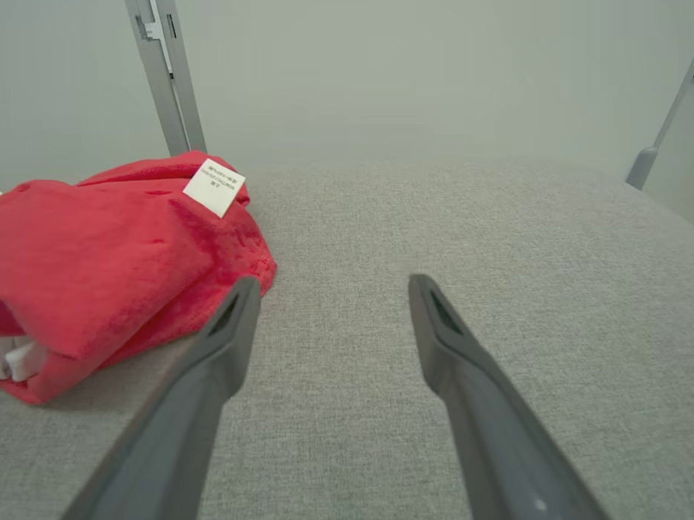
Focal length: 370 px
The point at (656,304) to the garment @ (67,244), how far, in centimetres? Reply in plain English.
Between the point at (656,304) and the garment @ (67,244), the distance is 34.3cm.
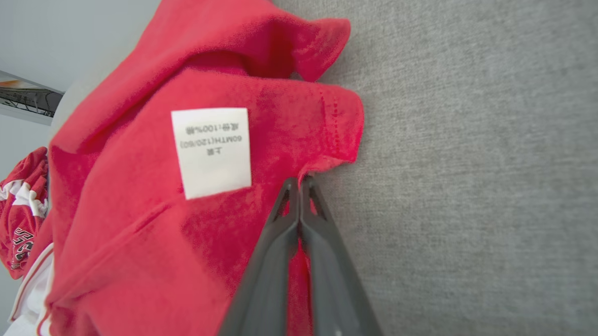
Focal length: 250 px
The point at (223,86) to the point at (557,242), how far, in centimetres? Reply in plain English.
Between the point at (223,86) and the point at (557,242), the distance is 12.4cm.
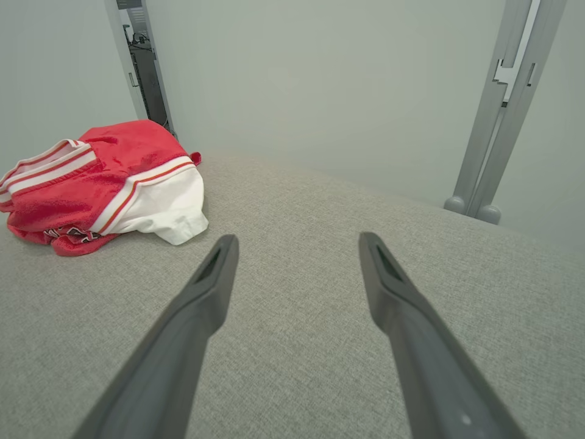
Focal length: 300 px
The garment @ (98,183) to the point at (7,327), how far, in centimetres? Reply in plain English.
Between the garment @ (98,183) and the point at (7,327), the distance is 14.4cm.
